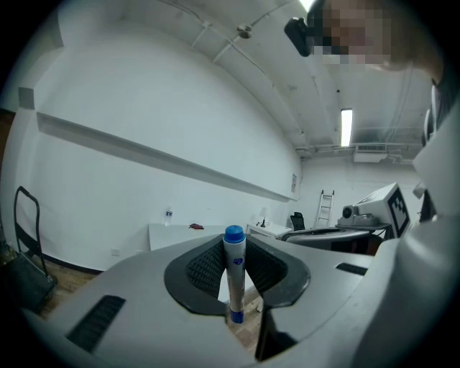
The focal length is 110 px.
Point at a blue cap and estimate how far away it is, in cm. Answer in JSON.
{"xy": [233, 234], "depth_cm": 8.6}
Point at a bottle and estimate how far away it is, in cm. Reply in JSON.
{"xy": [168, 216], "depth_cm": 94.9}
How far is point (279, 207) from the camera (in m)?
2.387
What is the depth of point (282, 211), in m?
2.515
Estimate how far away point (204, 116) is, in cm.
98.3
